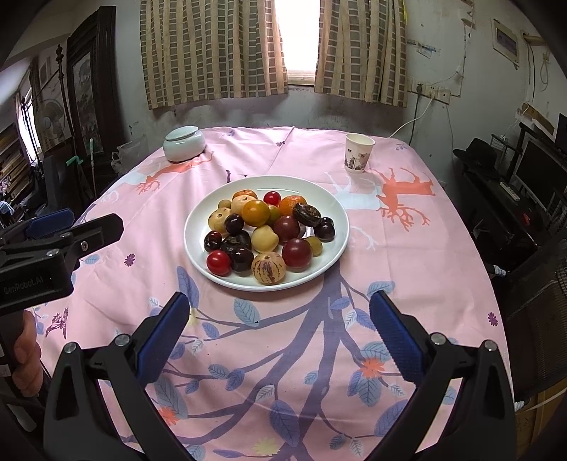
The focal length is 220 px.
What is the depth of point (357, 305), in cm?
25.0
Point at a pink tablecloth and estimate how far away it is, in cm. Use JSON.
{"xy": [301, 354], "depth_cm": 21.2}
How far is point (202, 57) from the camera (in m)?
0.892
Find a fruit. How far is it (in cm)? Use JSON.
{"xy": [264, 232], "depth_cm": 29.6}
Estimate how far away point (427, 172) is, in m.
0.487
